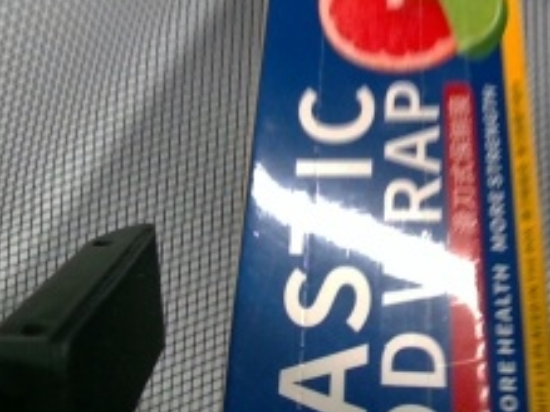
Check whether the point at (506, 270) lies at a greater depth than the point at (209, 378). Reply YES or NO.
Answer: NO.
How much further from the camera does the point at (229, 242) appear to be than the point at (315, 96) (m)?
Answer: The point at (229, 242) sits 0.097 metres further back.
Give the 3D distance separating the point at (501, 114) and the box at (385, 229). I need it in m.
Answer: Close to 0.030 metres.
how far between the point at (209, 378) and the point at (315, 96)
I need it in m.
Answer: Around 0.124 metres.
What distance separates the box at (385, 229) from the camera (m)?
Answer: I'd say 0.090 metres.
